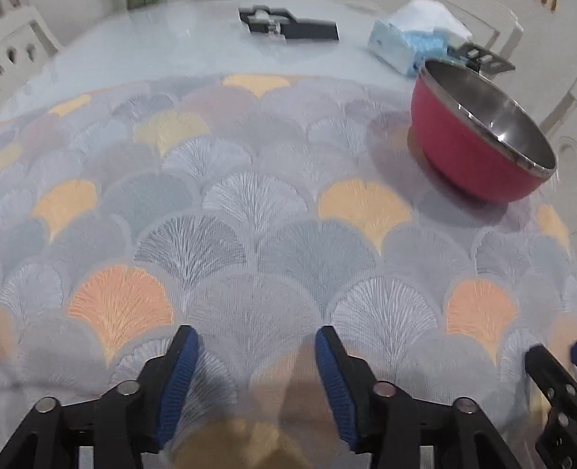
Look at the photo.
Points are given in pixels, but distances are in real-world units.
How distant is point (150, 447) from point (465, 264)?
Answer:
It comes to 17.7 cm.
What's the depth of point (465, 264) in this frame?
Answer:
Estimated at 15.2 cm.
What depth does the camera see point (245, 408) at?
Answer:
About 10.3 cm from the camera.
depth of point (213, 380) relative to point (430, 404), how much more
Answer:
Roughly 3.6 cm farther from the camera.
